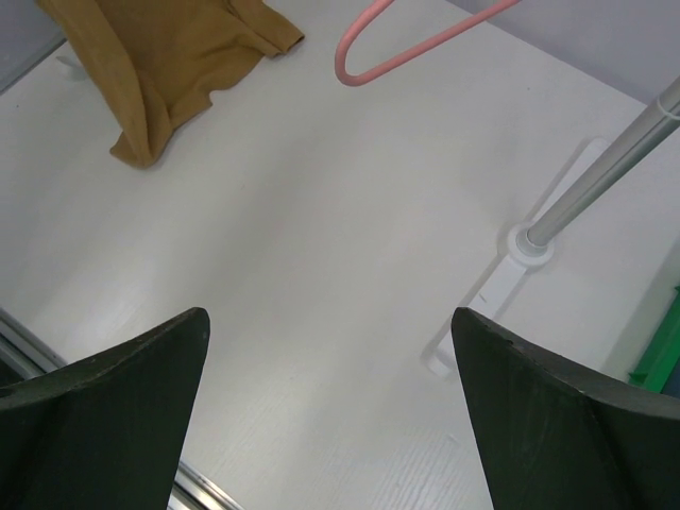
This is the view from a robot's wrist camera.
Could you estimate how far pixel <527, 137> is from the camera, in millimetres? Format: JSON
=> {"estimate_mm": 549}
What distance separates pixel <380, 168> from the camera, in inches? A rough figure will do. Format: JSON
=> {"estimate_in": 21}
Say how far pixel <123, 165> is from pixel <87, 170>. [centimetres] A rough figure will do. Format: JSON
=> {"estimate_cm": 4}
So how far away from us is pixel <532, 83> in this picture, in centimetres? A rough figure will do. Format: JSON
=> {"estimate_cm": 58}
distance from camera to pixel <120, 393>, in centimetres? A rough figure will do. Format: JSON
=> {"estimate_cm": 9}
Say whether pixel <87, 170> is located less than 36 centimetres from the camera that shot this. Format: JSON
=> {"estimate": false}
